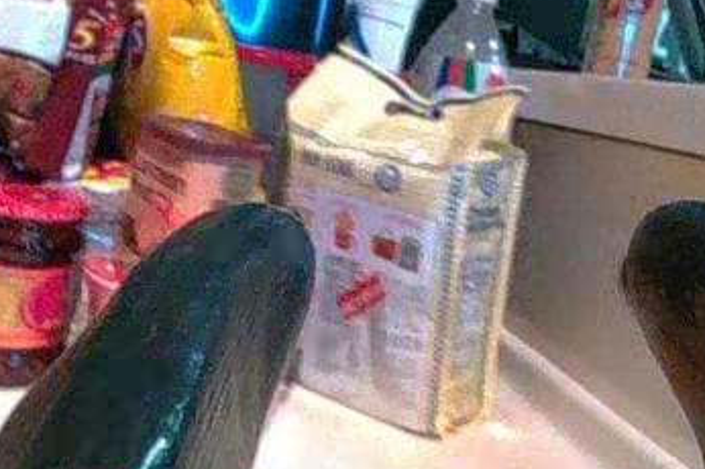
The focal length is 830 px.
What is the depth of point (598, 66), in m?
0.622
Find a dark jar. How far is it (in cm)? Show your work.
Position in the image: (9, 331)
Endpoints: (1, 384), (36, 186)
Size in the image = sqrt((36 - 1)**2 + (384 - 186)**2) = 201 px
Real size ~ 11.0 cm
Distance from the camera = focal length * real size / size in the image = 830 * 11.0 / 201 = 45.4 cm
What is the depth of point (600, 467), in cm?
47.6
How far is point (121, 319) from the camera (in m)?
0.069
